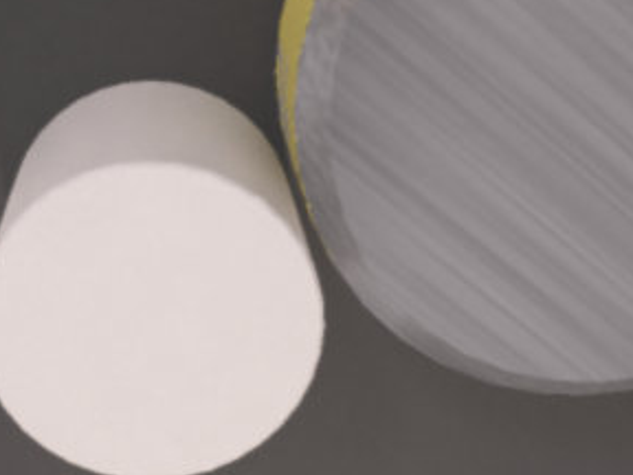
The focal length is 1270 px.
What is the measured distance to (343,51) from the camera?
0.16 m

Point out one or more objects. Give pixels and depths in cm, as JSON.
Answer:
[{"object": "can", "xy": [603, 71], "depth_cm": 16.6}, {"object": "cylinder", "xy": [150, 286], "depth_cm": 15.9}]

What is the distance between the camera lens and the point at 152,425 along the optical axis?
0.543 feet

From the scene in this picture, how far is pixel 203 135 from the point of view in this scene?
0.559 feet

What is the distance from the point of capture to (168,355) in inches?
6.40

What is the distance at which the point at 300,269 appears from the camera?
16.1cm
